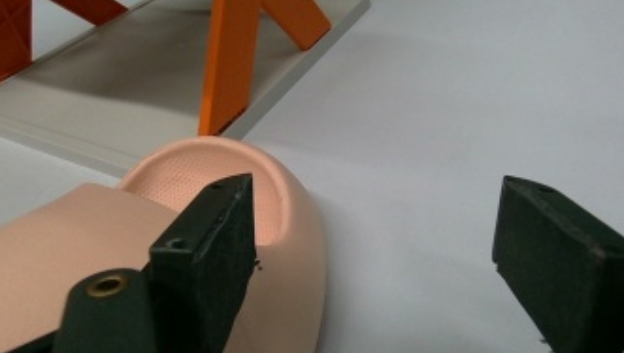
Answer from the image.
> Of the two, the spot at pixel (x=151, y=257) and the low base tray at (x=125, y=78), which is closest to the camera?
spot at pixel (x=151, y=257)
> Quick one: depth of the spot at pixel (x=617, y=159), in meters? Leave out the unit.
0.184
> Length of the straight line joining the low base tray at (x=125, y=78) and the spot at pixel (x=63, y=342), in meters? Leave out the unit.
0.297
